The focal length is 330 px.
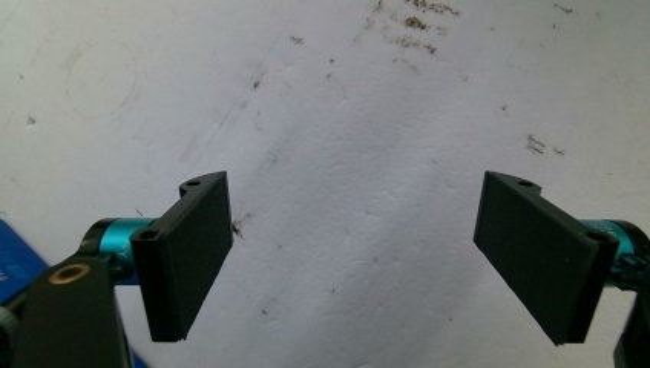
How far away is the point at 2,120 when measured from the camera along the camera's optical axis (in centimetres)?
20.9

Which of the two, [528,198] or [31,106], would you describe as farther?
[31,106]

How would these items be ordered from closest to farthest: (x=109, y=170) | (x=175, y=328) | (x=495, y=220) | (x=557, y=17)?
(x=175, y=328) → (x=495, y=220) → (x=557, y=17) → (x=109, y=170)

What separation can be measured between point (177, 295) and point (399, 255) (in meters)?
0.104

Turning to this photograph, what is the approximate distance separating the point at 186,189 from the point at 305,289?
0.276 ft

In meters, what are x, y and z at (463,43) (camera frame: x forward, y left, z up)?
(0.159, -0.066, 0.067)

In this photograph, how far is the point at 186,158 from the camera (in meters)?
0.179

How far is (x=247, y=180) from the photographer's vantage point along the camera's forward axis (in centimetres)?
17.0

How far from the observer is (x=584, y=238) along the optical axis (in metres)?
0.063

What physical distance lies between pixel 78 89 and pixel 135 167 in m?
0.068

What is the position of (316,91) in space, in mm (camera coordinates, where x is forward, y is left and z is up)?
(170, 4, 47)

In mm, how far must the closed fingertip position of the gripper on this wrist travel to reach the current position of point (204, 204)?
49

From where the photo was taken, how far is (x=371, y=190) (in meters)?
0.157

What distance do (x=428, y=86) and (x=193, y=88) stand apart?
0.412 ft

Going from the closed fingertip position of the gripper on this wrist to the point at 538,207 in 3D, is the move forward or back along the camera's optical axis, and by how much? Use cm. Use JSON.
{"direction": "back", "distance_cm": 3.8}

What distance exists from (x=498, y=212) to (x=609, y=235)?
29mm

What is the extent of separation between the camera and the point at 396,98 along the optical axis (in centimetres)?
16.1

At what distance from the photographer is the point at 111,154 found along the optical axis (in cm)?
18.9

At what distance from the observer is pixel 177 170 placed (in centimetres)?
17.9

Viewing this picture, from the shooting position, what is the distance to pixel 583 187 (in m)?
0.140

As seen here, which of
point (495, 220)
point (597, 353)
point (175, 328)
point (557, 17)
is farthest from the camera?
point (557, 17)

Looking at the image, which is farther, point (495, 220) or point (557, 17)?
point (557, 17)

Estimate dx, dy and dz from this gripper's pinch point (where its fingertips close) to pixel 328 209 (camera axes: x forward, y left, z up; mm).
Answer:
(46, 8, -5)

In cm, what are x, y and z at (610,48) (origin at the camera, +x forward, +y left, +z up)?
(14.6, -12.6, 6.0)

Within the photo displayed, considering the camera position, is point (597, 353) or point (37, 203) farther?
point (37, 203)

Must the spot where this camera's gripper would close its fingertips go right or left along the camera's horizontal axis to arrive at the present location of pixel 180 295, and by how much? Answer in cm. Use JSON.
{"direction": "left", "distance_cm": 4.1}

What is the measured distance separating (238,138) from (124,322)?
112 millimetres
